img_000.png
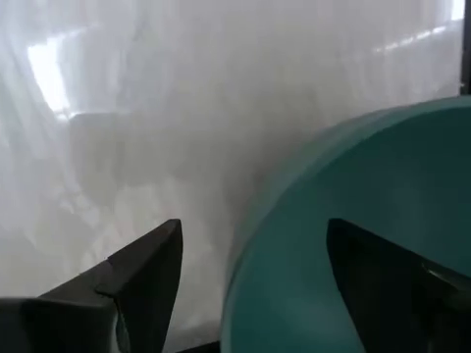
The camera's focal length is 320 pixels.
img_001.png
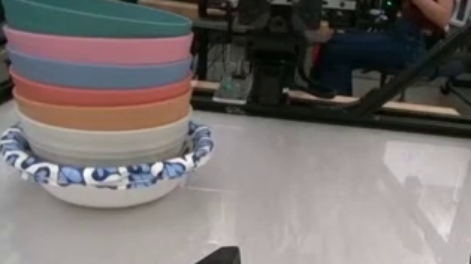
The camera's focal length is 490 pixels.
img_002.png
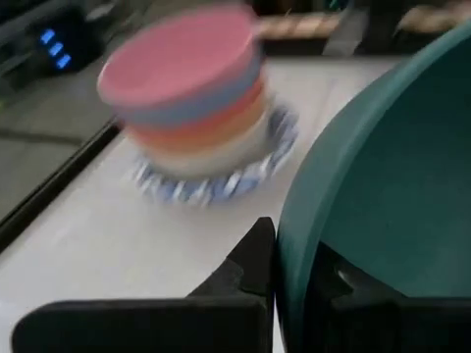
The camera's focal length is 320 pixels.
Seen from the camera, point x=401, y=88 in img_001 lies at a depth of 822 mm.
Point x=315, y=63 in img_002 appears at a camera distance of 597 mm.
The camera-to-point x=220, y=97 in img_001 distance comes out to 846 mm.
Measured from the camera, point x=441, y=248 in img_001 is 464 mm away.
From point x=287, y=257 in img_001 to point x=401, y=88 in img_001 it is 496 mm.
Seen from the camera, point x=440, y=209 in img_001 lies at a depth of 551 mm.
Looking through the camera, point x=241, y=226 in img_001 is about 484 mm away.
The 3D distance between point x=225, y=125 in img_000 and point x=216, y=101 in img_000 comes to 15 mm.
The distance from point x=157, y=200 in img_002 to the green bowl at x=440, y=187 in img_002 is 343 mm.
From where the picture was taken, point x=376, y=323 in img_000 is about 79 mm away.
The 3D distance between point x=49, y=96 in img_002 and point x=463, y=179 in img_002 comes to 3128 mm.
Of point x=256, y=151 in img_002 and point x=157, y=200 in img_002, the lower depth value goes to point x=256, y=151 in img_002.
